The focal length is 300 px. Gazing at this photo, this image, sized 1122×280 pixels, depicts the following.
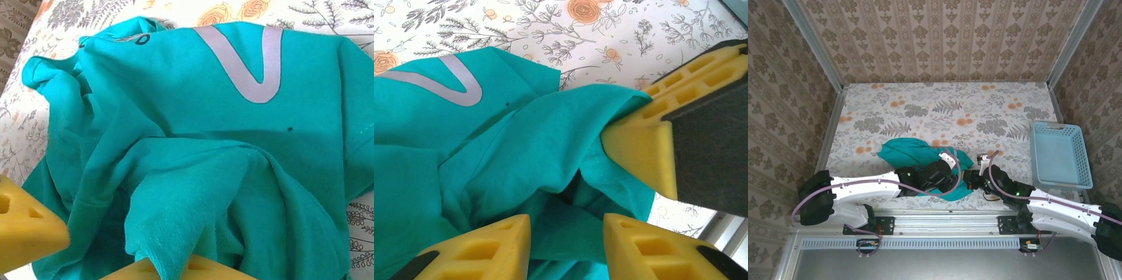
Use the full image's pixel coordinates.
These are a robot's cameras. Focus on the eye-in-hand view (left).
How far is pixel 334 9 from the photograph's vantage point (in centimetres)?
21.1

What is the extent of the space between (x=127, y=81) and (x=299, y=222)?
5.04 inches

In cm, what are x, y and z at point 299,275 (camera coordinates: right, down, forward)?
(4.5, 5.5, 12.0)

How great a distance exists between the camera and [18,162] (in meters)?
0.427

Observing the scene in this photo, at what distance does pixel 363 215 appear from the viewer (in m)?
0.156

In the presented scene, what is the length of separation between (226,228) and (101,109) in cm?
10.7

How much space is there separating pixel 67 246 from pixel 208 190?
0.068 m

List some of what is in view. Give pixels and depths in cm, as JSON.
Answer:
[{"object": "grey neck tape", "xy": [272, 61], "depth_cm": 17.9}]

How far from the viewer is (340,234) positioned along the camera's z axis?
0.142 m

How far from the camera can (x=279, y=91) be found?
175 mm

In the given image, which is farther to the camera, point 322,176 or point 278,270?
point 322,176

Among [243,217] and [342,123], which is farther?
[342,123]

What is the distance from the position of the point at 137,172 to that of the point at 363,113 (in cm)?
12.0

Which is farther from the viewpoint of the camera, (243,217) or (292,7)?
(292,7)

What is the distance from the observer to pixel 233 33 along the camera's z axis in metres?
0.191

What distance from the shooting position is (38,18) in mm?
615

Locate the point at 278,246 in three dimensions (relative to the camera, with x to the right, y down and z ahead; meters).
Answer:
(0.038, 0.045, 0.126)

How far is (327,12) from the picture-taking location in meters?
0.212
